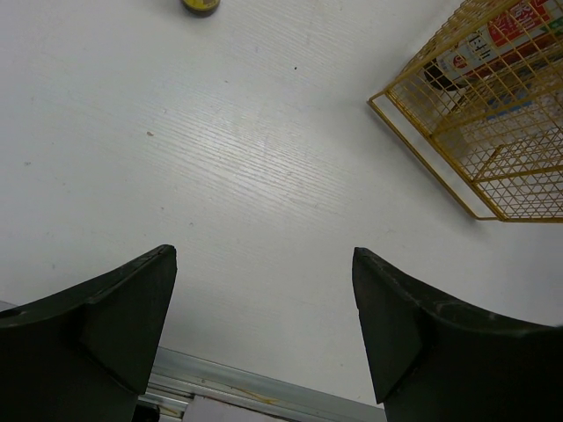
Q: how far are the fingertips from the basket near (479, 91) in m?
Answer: 0.347 m
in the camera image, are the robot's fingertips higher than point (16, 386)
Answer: yes
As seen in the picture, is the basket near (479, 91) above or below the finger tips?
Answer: above
